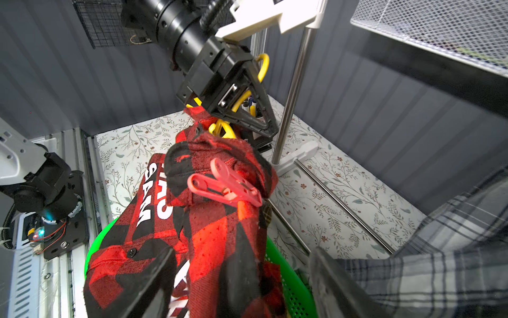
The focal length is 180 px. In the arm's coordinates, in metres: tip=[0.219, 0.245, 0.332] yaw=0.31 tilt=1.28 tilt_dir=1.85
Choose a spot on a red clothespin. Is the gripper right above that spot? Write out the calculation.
Red clothespin: at (231, 189)
Going straight down, the gripper lands at: (243, 269)
Offset right in the image ≈ -0.011 m
Offset up in the image ≈ 0.040 m
Image right, in the arm's axes = (cos(yaw), sin(yaw)) = (cos(0.31), sin(0.31)) = (0.952, 0.305)
Image up, in the arm's axes = (-sin(yaw), cos(yaw)) = (-0.305, 0.952)
Move = offset right · image right + offset up · image up = -0.011 · (0.952, 0.305) + 0.040 · (-0.305, 0.952) = (-0.023, 0.035) m
New position = tip + move = (0.219, 0.245) + (-0.023, 0.035) = (0.196, 0.280) m
Length of the move = √((-0.023)² + 0.035²) = 0.042 m
Lined up (within 0.02 m)? 0.042 ≥ 0.02, so no
